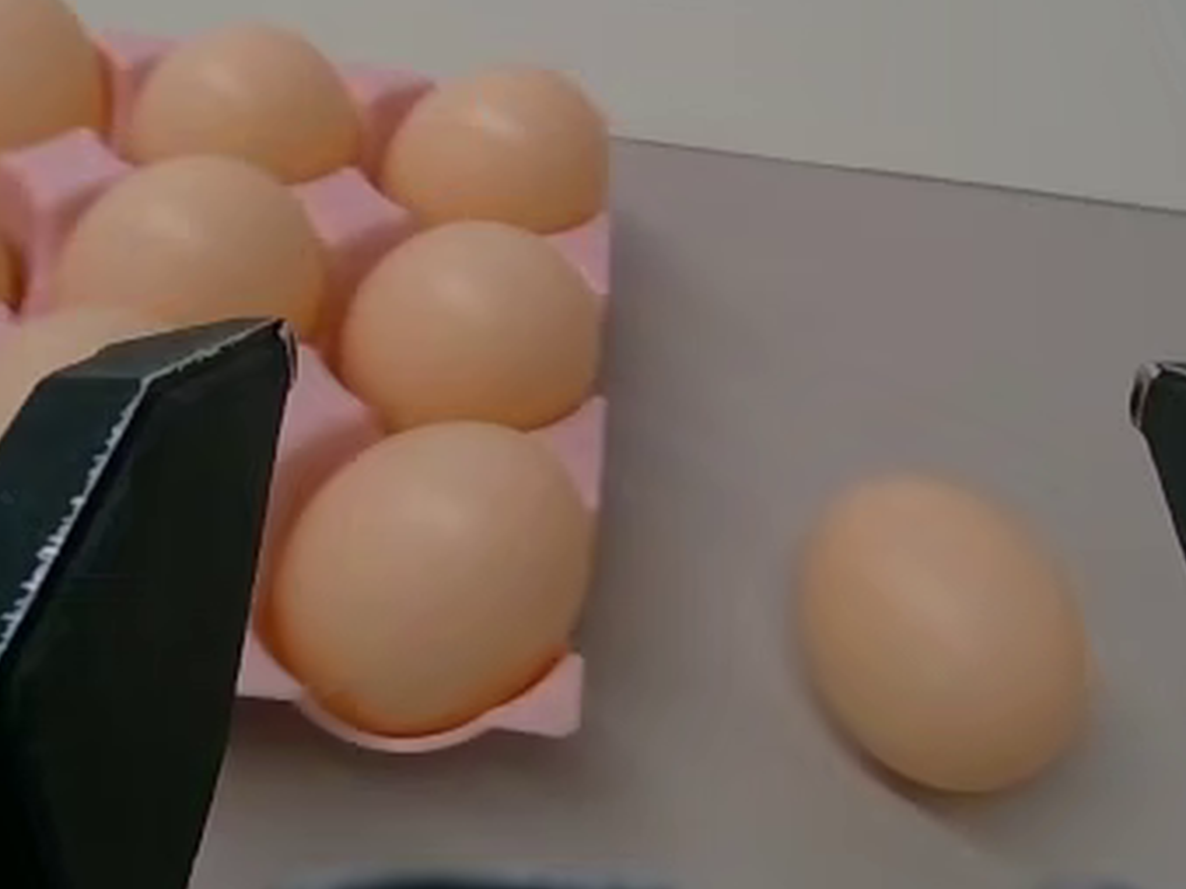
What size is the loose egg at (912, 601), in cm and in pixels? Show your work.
Actual size ≈ 4.8 cm
Edge pixels: (832, 501), (1046, 769)
Size in the image = √((1046 - 832)² + (769 - 501)²) = 343 px
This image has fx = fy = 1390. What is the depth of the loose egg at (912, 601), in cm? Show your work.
Depth = focal length · actual size / size in the image = 1390 · 4.8 / 343 = 19.5 cm
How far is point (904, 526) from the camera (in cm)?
20.2
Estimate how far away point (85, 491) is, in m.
0.066
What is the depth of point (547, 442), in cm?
21.3
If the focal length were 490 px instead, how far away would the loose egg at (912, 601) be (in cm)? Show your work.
Depth = focal length · actual size / size in the image = 490 · 4.8 / 343 = 6.9 cm
